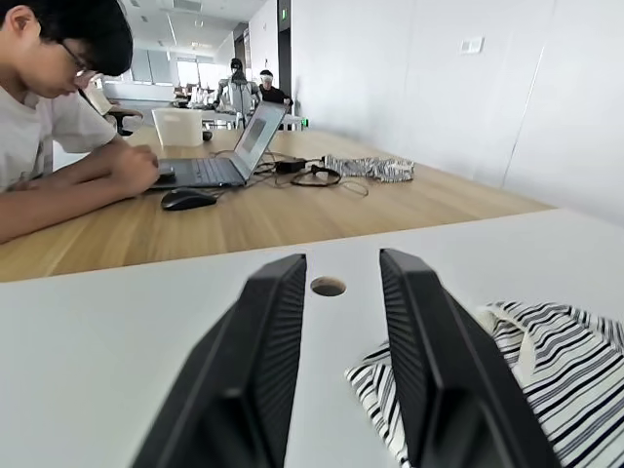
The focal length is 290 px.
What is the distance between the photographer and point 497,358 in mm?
59

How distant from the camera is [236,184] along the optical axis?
797 mm

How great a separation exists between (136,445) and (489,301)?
1.344 ft

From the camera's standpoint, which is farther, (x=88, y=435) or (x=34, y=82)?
(x=34, y=82)

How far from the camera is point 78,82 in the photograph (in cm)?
50.8

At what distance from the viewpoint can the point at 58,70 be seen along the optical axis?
0.49 meters

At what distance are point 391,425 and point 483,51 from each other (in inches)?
61.26

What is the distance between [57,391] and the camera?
0.25 m

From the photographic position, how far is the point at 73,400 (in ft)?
0.81

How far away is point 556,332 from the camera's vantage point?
1.102ft

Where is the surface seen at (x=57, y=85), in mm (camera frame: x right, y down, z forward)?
(-457, -284, 501)

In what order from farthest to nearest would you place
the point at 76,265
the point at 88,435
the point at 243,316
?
1. the point at 76,265
2. the point at 88,435
3. the point at 243,316

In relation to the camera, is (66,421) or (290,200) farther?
(290,200)

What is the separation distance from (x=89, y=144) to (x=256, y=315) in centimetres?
81.2

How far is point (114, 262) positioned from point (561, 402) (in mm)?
556

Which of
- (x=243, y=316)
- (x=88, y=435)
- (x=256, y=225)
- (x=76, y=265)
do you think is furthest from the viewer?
(x=256, y=225)

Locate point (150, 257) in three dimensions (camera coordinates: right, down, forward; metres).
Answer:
(-0.260, 0.012, 0.448)

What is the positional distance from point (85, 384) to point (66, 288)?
0.542ft

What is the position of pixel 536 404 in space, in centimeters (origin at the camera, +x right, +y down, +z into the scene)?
(19.2, 13.8, 26.3)

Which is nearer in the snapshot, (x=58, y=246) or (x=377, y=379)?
(x=377, y=379)

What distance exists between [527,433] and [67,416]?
31.9 cm

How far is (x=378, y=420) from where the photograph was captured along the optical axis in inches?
9.64

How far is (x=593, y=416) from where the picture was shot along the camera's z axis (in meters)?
0.25
